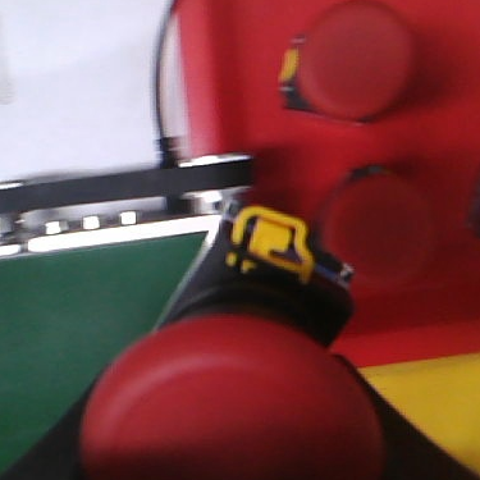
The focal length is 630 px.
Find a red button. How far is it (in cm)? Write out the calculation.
Pixel: (232, 439)
Edges: (82, 436), (380, 436)
Apparent size = 380 - 82 = 298 px
Physical size ~ 3.6 cm
Distance = focal length * physical size / apparent size = 630 * 3.6 / 298 = 7.6 cm
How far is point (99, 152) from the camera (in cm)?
29.1
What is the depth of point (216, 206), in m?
0.22
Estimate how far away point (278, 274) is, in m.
0.11
